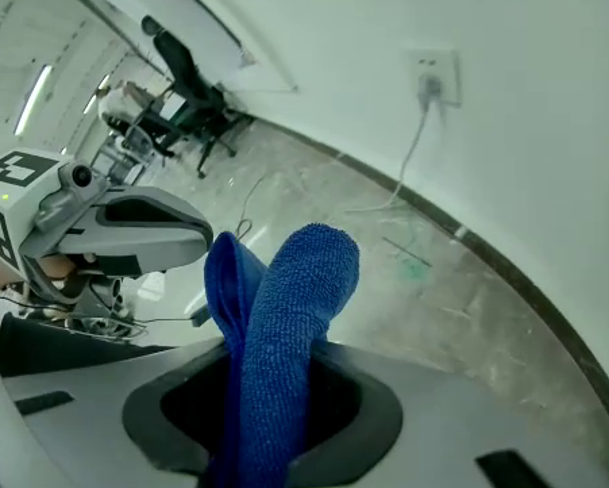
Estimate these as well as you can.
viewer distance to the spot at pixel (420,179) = 48 centimeters
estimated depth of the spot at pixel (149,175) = 243 centimeters
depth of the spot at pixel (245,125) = 158 centimeters
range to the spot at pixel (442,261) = 51 centimeters
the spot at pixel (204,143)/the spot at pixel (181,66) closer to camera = the spot at pixel (181,66)
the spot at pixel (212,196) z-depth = 132 centimeters
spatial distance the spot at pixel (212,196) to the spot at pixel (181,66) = 92 centimeters
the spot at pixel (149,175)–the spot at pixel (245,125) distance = 200 centimeters
